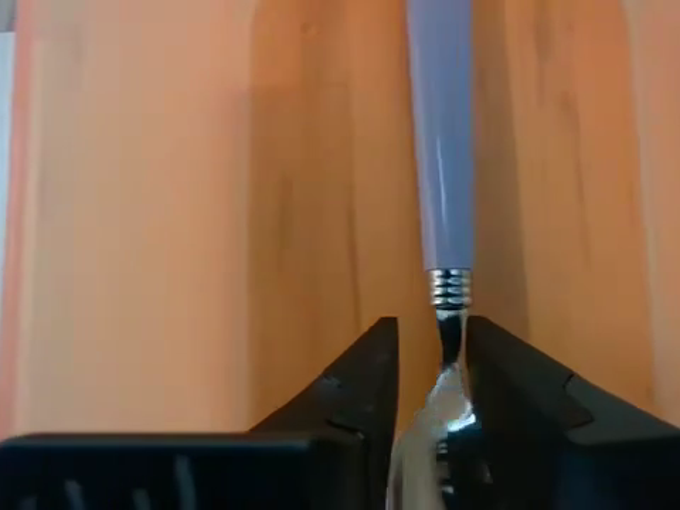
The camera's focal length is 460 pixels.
by how far is the lavender-handled spoon @ (x=441, y=157) above or below the gripper axis in the wrist cam image
Answer in centimeters. -> up 4.1 centimeters
how much further forward from fingertips to the lavender-handled spoon @ (x=441, y=157)
Answer in centimeters. -> around 1.1 centimeters
